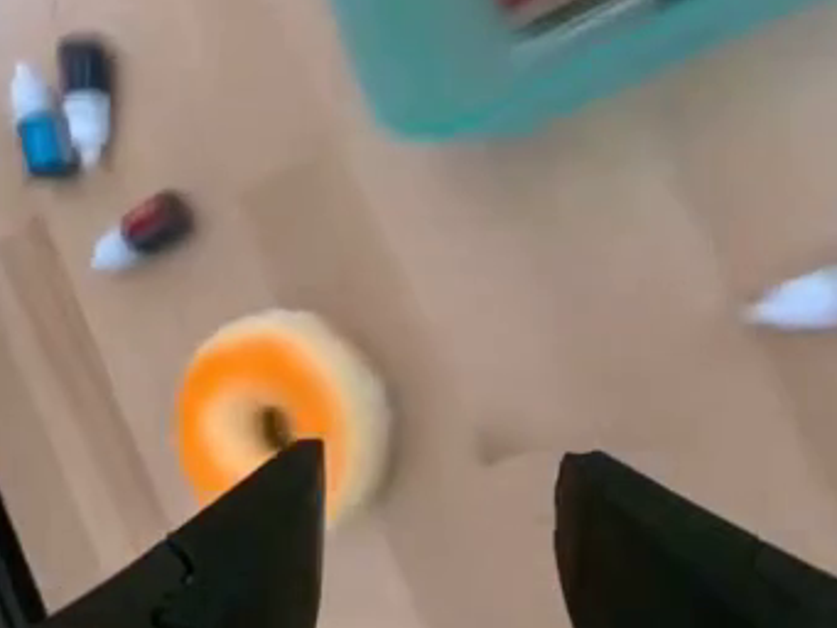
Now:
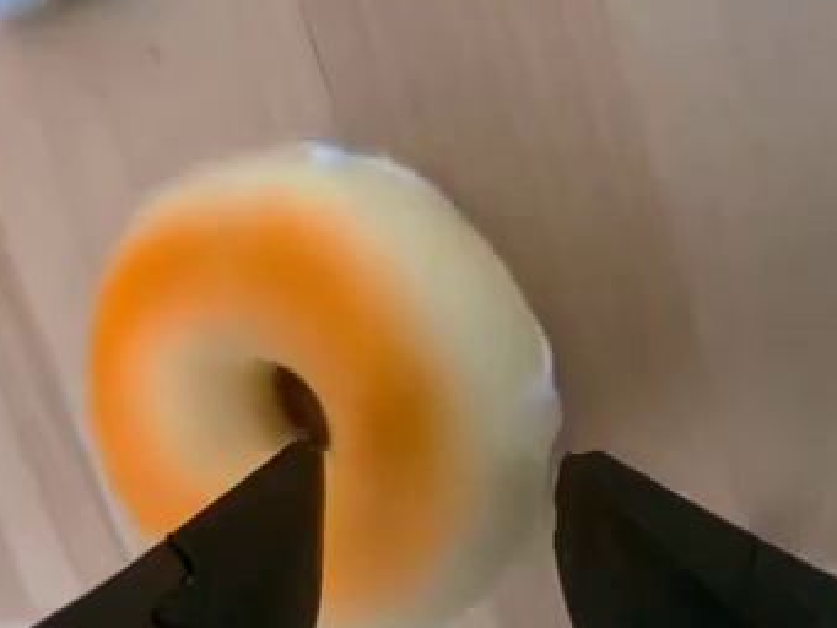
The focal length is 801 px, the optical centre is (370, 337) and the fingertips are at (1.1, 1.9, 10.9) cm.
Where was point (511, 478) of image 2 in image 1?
[375, 446]
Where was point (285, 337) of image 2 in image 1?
[274, 393]
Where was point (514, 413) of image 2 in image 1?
[373, 416]
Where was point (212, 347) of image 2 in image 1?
[234, 393]
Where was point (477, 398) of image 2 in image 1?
[359, 413]
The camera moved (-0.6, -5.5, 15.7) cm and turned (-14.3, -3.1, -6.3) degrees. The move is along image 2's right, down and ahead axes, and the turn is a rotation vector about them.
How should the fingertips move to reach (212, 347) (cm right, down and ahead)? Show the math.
Same point in image 1: (234, 393)
Lens distortion: small
Corrected for the turn = (234, 393) rotated by (14.3, 3.1, 6.3) degrees = (282, 179)
Shift in y = 179 − 347 = -168 px
Pixels from centre = 179 − 337 = -158 px
Depth = (focal length × move down − pixels from centre × move ahead) ÷ shift = (801 × (-5.5) − (-158) × 15.7) ÷ (-168) = (-4405.5 − (-2480.6)) ÷ (-168) = -1924.9 ÷ (-168) = 11.5 cm
Right of the camera = (x − centre x) × depth ÷ focal length = (212 − 370) × 11.5 ÷ 801 = -2.3 cm
Down from the camera = (y − centre y) × depth ÷ focal length = (347 − 337) × 11.5 ÷ 801 = 0.1 cm
Offset = (right, down, depth) − fingertips = (-2.3, 0.1, 11.5) − (1.1, 1.9, 10.9) = (-3.4, -1.8, 0.6) cm
Would the fingertips close on that exact spot? maybe
